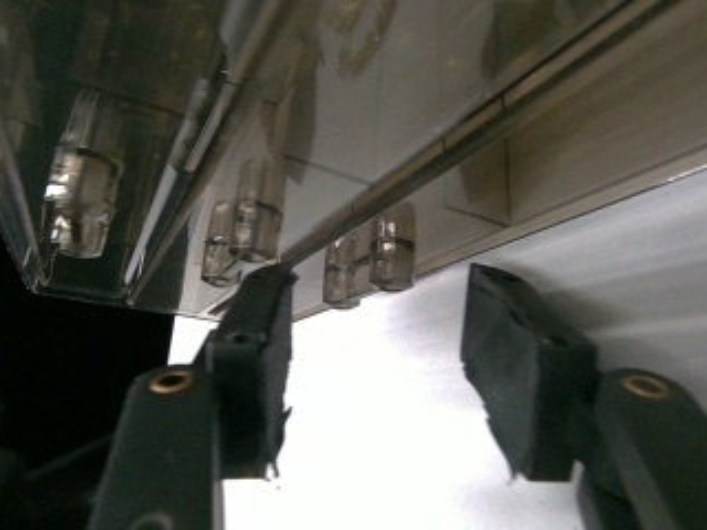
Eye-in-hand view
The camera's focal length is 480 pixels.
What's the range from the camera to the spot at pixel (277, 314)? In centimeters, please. 8.1 centimeters.
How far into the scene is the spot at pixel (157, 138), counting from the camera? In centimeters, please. 6.8 centimeters.
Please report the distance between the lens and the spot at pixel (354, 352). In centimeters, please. 16.2 centimeters.
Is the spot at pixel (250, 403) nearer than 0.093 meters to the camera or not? Yes.
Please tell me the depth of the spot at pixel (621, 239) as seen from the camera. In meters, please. 0.086 meters.
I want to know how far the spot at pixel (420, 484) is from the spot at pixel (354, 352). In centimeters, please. 5.2 centimeters.
